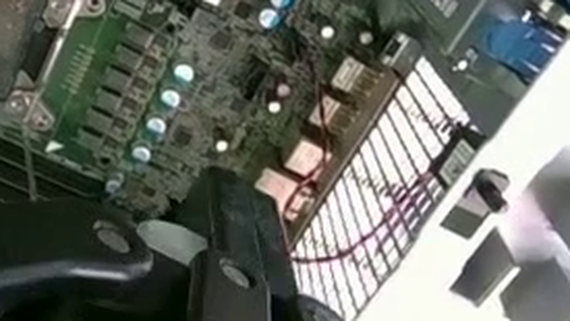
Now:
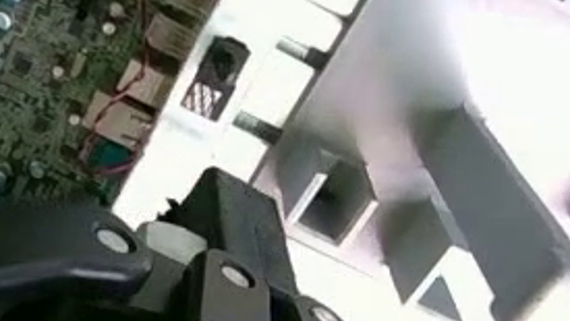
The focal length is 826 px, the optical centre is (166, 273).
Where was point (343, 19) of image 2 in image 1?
hidden
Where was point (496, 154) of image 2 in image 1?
out of view
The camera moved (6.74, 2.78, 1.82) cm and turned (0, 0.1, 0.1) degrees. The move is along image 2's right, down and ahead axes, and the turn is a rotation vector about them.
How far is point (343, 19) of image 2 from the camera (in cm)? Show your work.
In image 1: hidden, so can't triangulate
Estimated depth ≈ 35.2 cm
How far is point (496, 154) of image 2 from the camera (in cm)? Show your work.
In image 1: out of view, so can't triangulate
Estimated depth ≈ 32.5 cm
